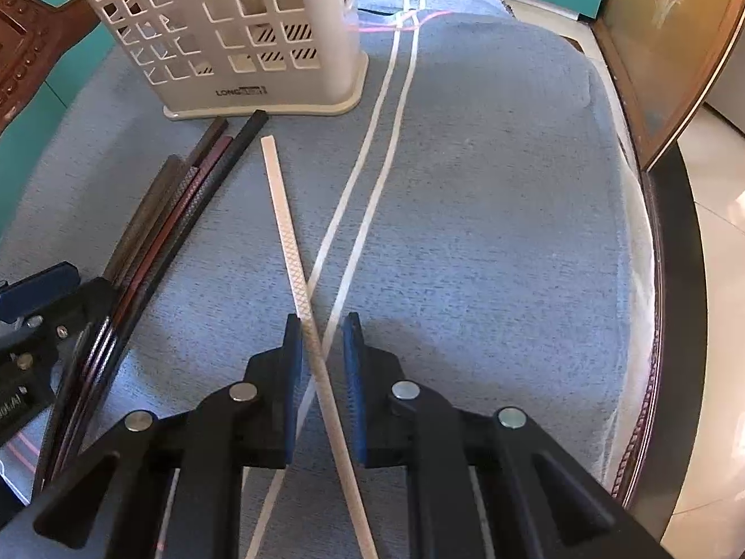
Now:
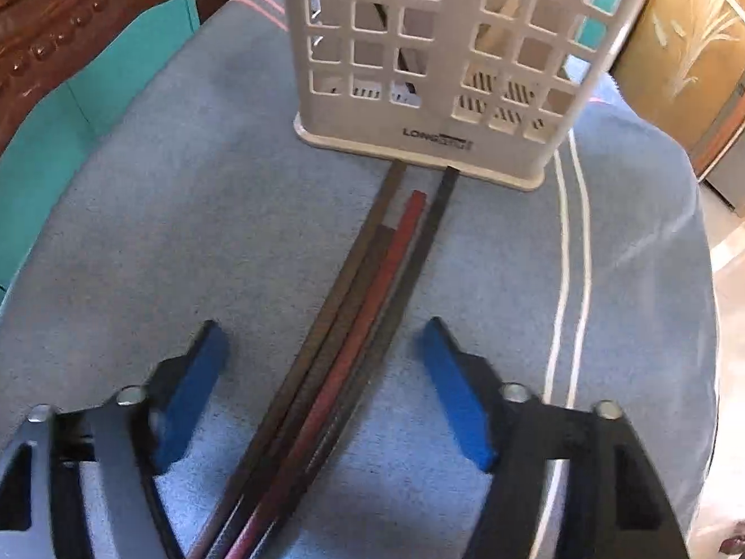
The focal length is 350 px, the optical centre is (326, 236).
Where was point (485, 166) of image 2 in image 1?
[287, 102]
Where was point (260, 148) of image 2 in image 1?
[138, 130]
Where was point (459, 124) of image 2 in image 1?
[245, 75]
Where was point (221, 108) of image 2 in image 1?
[119, 108]
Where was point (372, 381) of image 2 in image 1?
[166, 273]
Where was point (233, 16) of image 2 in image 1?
hidden
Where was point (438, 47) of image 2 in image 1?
[194, 29]
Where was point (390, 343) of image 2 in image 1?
[181, 247]
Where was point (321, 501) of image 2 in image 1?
[130, 359]
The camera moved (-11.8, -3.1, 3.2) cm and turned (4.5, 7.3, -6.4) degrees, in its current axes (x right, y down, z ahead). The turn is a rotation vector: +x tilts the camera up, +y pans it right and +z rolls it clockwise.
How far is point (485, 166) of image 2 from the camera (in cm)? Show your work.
Match in image 1: (287, 102)
Lens distortion: too large to triangulate
Estimated depth ≈ 16.1 cm
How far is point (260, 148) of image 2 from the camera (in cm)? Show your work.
Match in image 1: (138, 130)
Lens distortion: too large to triangulate
Estimated depth ≈ 16.9 cm
